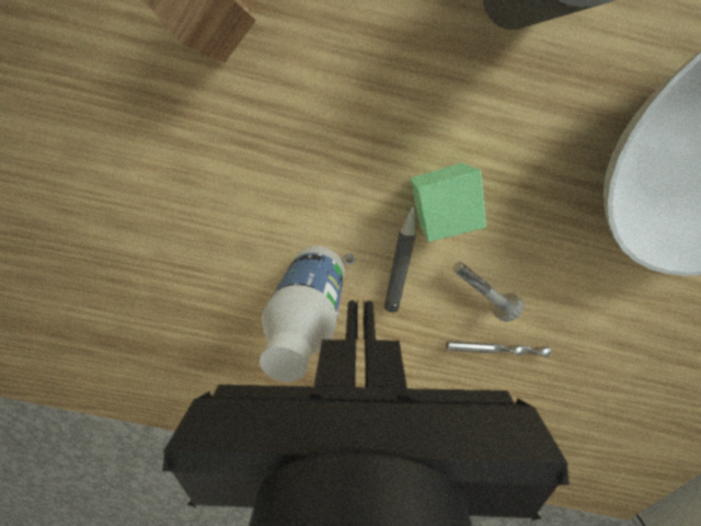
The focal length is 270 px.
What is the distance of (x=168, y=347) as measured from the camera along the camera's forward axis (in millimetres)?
343

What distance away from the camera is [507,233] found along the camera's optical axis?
0.806 ft

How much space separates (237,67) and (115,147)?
0.132 meters

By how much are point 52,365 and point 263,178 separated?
1.393 ft

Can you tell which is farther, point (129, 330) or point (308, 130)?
point (129, 330)

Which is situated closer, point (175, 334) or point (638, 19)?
point (638, 19)

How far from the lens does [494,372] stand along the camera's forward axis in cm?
32.3

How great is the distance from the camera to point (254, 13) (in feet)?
0.614

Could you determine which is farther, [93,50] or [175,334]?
[175,334]

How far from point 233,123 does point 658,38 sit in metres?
0.304

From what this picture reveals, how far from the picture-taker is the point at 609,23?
0.580ft

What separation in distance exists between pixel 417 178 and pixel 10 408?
8.423ft

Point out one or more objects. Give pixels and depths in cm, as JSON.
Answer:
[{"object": "block", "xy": [449, 201], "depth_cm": 19.4}, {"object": "marker", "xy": [401, 263], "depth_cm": 24.9}, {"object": "bottle", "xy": [301, 312], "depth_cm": 18.2}, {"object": "nut", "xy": [349, 255], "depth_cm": 26.1}, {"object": "bolt", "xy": [504, 305], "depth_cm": 25.7}]

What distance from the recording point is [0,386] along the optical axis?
1.331 feet

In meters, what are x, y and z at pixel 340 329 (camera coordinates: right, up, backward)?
(-0.012, -0.076, -0.310)

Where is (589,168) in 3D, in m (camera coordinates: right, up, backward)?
(0.192, 0.076, -0.216)

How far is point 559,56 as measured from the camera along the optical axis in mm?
186

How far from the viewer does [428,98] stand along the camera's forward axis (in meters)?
0.203
